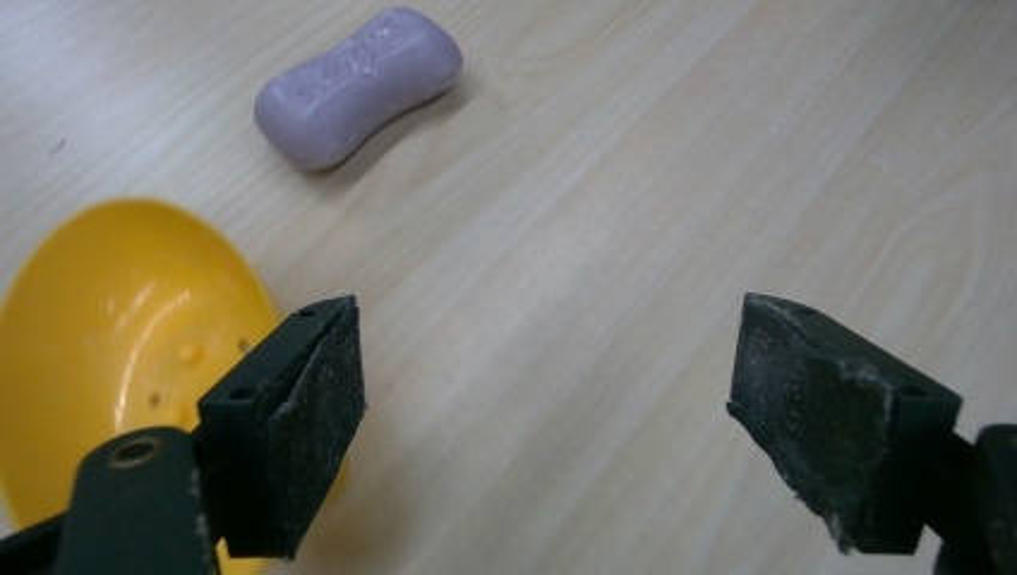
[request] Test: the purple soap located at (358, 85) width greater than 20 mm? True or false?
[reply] True
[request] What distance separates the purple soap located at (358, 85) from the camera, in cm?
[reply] 21.8 cm
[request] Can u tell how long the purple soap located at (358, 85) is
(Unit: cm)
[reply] 8.9 cm
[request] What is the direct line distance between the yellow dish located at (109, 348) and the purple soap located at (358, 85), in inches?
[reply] 5.3 in
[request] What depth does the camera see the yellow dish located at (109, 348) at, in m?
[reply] 0.166 m
